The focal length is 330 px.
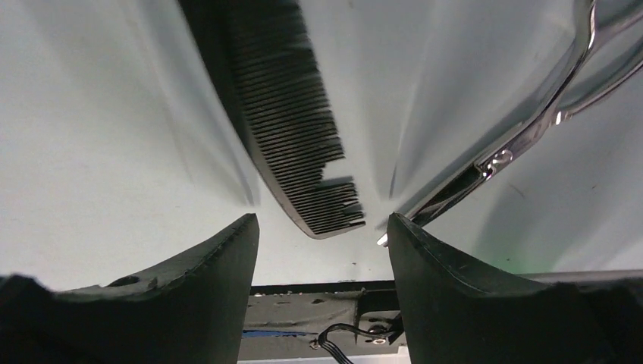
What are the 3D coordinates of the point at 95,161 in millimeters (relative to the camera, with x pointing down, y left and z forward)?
(-9, 93, 131)

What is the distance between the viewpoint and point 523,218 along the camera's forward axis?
16.5cm

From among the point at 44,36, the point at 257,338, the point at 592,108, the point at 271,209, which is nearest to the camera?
the point at 44,36

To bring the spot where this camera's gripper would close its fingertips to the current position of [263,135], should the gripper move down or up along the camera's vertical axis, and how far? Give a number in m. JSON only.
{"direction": "up", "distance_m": 0.035}

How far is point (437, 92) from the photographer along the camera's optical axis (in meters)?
0.114

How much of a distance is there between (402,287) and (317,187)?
0.179 feet

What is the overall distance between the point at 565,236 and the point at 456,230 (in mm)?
64

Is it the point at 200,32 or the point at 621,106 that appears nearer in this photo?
the point at 200,32

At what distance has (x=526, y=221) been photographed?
166 mm

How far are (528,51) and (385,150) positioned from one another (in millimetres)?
58

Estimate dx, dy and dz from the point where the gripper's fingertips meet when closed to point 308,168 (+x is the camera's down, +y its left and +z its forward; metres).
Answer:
(-0.023, 0.006, -0.012)

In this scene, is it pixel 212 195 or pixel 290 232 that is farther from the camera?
pixel 290 232

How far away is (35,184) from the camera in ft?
0.458

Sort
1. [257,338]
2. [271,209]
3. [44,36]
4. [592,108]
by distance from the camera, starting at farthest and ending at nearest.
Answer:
[257,338] > [271,209] > [592,108] > [44,36]

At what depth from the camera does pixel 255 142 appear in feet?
0.415

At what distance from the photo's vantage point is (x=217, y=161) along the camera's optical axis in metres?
0.133

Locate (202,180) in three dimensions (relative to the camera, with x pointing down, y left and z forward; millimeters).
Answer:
(-1, 52, 141)

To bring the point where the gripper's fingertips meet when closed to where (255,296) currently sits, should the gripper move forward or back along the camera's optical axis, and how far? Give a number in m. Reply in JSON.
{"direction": "forward", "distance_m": 0.064}

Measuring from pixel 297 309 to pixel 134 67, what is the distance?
0.180 m

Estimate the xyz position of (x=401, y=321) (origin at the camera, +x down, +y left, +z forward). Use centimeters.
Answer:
(10.0, -5.6, 23.5)

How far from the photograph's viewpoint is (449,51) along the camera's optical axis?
103mm

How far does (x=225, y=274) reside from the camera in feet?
0.323

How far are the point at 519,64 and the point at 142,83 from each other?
0.412ft

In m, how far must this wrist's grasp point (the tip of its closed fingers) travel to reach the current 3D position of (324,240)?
0.028

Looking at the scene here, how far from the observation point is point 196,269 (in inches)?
3.29

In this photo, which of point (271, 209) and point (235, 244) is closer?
point (235, 244)

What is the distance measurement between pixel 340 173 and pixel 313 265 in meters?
0.074
